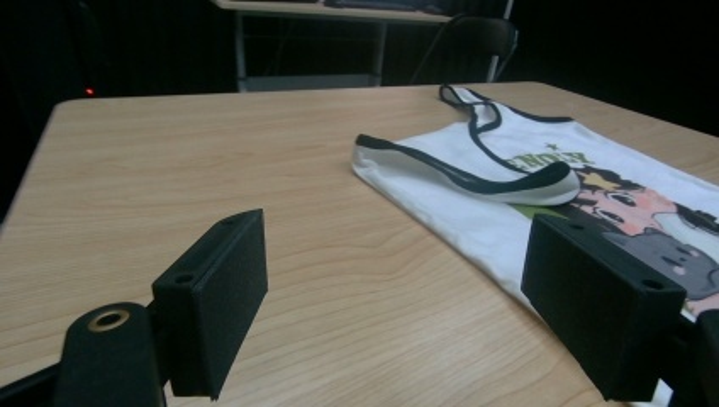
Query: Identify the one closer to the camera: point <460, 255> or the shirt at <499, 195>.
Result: point <460, 255>
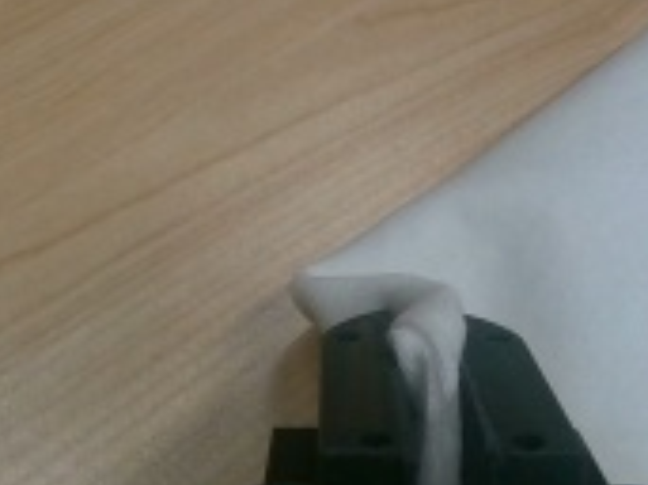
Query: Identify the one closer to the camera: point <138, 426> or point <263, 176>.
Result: point <138, 426>
